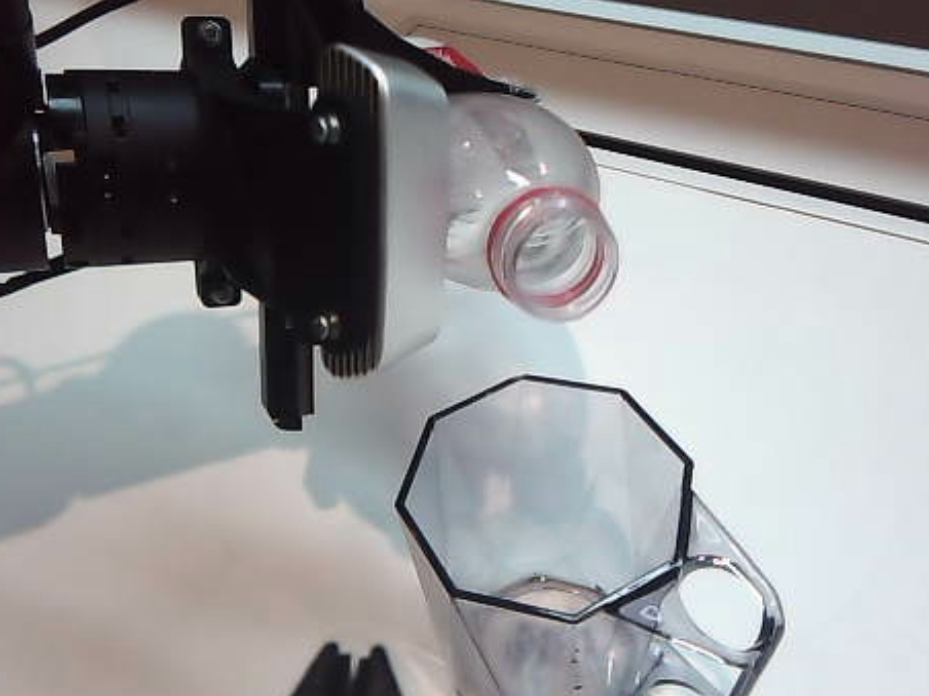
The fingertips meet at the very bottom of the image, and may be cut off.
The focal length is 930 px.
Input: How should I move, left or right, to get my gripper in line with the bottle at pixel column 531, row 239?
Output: right
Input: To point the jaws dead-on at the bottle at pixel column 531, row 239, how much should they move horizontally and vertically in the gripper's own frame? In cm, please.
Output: right: 2.7cm; down: 2.3cm
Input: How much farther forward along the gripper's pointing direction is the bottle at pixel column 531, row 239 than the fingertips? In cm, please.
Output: about 15.0cm
